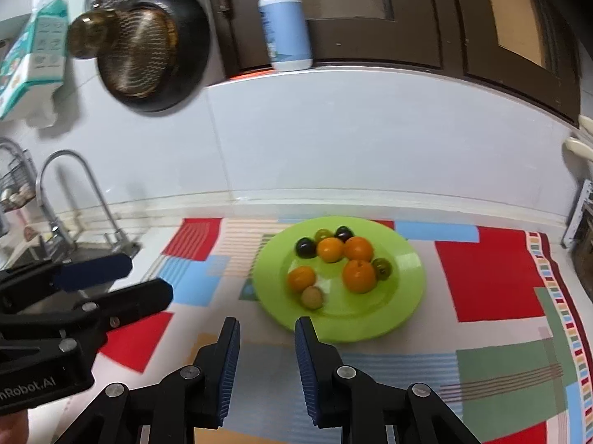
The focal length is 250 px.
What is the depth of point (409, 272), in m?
0.28
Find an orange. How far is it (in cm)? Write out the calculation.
Position in the image: (358, 275)
Edges: (359, 260), (359, 293)
Size in pixels = 293 - 260 = 33 px
Physical size ≈ 3.8 cm
Distance = focal length * physical size / size in pixels = 250 * 3.8 / 33 = 28.8 cm
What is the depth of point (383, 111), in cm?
27.8
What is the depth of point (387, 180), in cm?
34.6
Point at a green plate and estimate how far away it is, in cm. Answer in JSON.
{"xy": [349, 315], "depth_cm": 26.5}
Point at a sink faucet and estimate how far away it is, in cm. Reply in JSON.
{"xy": [122, 245], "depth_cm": 44.3}
